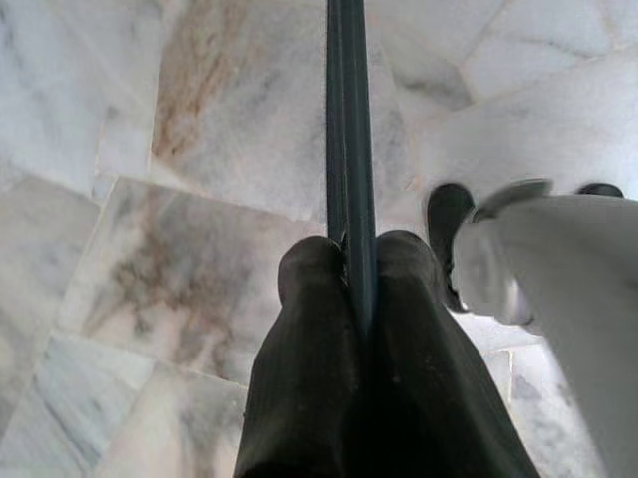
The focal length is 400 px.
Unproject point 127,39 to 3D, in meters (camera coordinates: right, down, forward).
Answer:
(-0.312, -0.322, 0.639)

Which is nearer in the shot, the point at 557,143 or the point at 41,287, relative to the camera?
the point at 557,143

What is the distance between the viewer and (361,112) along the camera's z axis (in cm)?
8.1

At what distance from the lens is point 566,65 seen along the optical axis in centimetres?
55.2

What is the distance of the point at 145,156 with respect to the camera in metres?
0.67

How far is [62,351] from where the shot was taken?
74.5 centimetres

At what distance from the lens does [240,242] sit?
2.169ft

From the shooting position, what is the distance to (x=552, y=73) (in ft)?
1.82

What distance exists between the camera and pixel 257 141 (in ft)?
2.07

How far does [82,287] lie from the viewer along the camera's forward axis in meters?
0.72

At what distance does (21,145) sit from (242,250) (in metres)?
0.44

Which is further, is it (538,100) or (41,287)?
(41,287)

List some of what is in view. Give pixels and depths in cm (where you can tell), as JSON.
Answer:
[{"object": "marble floor", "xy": [200, 149], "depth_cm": 64.8}, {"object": "hanger", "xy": [344, 120]}]

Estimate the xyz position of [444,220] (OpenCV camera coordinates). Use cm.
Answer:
(18.1, -2.6, 58.0)

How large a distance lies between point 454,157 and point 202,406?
60.4cm

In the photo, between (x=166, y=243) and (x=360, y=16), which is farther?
(x=166, y=243)

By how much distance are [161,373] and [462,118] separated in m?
0.67

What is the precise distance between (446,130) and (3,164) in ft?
2.51
